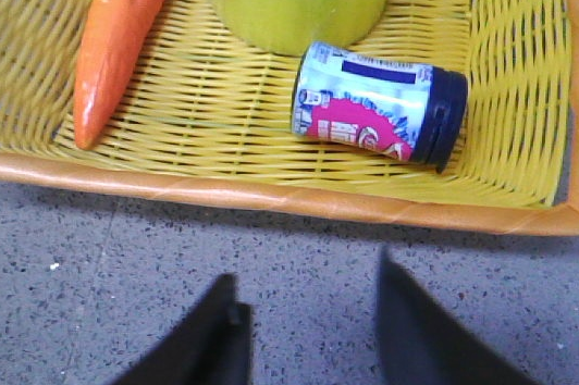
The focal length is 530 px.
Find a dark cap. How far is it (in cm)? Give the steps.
Location: (441, 119)
Edge pixels: (429, 165), (454, 72)
Size in the image = √((454 − 429)² + (165 − 72)²) = 96 px
Actual size ≈ 4.4 cm
Depth = focal length × actual size / size in the image = 530 × 4.4 / 96 = 24.3 cm
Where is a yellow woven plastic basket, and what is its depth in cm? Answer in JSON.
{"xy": [521, 78], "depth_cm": 26.9}
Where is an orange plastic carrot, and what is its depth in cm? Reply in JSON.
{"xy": [121, 19], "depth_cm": 28.7}
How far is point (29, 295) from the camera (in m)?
0.26
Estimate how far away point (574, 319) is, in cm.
25.5
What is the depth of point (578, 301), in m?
0.26
